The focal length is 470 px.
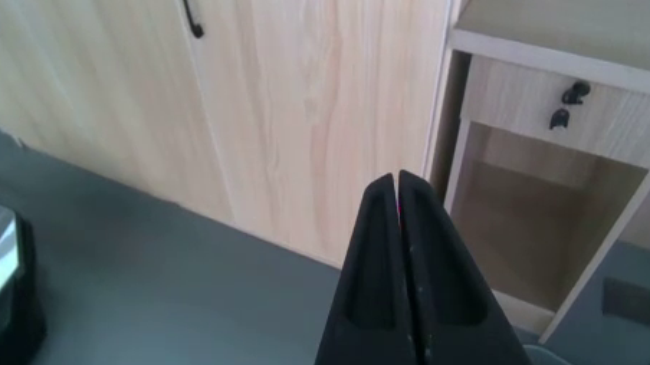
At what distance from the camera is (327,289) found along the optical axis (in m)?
1.025

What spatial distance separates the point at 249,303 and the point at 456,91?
0.614m

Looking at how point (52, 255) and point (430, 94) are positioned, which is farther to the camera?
point (52, 255)

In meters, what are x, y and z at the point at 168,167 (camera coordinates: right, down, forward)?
(-0.333, -0.030, 1.042)

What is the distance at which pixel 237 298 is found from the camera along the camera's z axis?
1.016 m

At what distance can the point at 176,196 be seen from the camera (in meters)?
1.121

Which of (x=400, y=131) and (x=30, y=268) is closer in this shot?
(x=400, y=131)

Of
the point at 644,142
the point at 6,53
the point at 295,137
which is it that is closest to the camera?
the point at 644,142

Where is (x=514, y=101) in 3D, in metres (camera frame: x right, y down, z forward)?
(0.253, -0.108, 0.627)

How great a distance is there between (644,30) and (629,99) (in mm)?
98

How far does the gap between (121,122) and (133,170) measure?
152mm

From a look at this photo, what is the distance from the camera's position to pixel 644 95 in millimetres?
558

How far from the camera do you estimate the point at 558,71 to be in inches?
22.39

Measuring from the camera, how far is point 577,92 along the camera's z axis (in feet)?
1.881

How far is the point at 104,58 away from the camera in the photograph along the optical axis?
34.47 inches

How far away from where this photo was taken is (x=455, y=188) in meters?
0.786

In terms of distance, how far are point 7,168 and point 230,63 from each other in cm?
88.7

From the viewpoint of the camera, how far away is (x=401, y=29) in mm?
604

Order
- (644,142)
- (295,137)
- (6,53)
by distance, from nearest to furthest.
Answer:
(644,142) < (295,137) < (6,53)

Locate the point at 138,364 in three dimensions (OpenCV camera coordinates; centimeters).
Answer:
(-36.3, 35.8, 92.9)

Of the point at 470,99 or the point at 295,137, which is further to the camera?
the point at 295,137

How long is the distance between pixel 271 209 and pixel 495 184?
0.571 meters

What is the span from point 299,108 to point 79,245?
0.691 m
